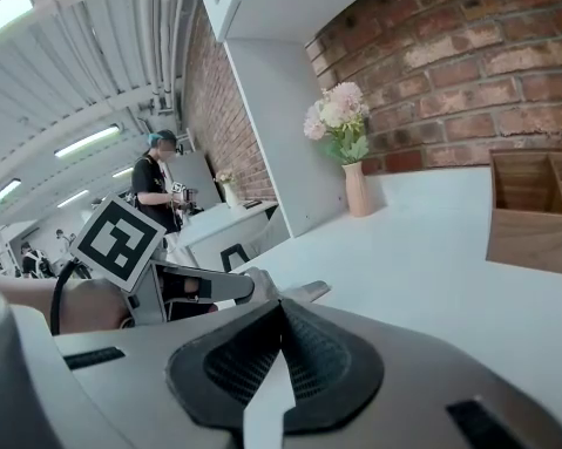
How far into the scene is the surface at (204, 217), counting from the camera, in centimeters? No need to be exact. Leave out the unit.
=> 141
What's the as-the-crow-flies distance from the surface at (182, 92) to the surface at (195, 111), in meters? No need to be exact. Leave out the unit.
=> 0.83
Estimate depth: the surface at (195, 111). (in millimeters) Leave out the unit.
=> 1919
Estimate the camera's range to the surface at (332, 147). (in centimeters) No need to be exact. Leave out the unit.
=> 36
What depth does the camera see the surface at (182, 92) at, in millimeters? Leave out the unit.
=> 2182
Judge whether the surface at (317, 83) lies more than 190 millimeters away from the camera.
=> yep
